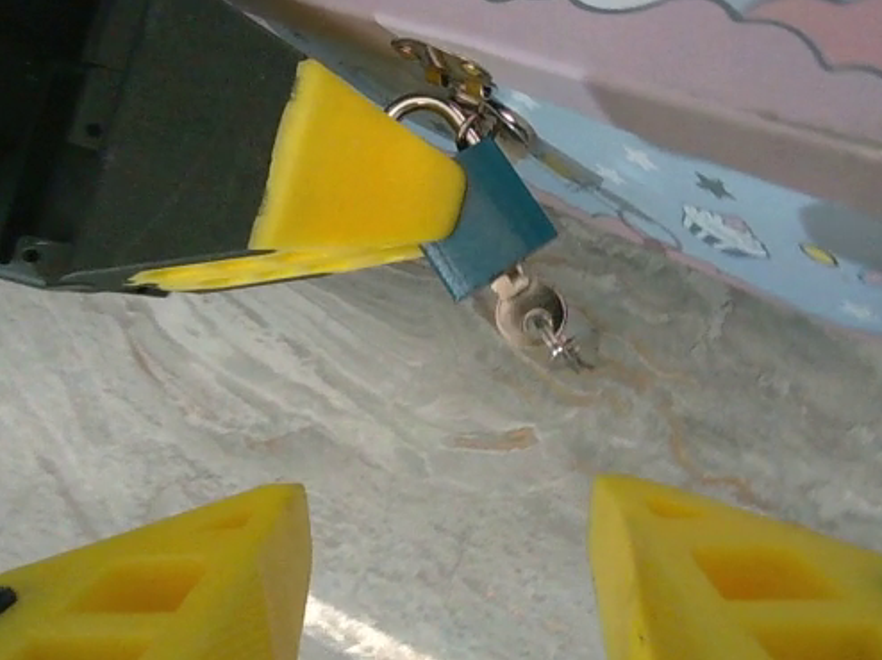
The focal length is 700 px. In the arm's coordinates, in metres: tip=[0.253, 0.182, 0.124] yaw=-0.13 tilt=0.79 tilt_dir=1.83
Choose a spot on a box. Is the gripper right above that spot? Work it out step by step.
Box: pixel (727, 91)
Spot straight below the gripper: (594, 477)
Gap right in the picture ≈ 0.042 m
Gap up in the picture ≈ 0.053 m
Picture right, in the arm's axes = (cos(yaw), sin(yaw)) = (cos(-0.13), sin(-0.13)) = (0.992, -0.130)
Picture up, in the arm's axes = (-sin(yaw), cos(yaw)) = (0.130, 0.992)
Move = gap right * picture right + gap up * picture up = 0.042 * (0.992, -0.130) + 0.053 * (0.130, 0.992) = (0.049, 0.047) m
Target = tip + move = (0.253, 0.182) + (0.049, 0.047) = (0.302, 0.229) m
Distance to move = sqrt(0.049^2 + 0.047^2) = 0.068 m
Lined up (within 0.02 m)? 0.068 >= 0.02, so no
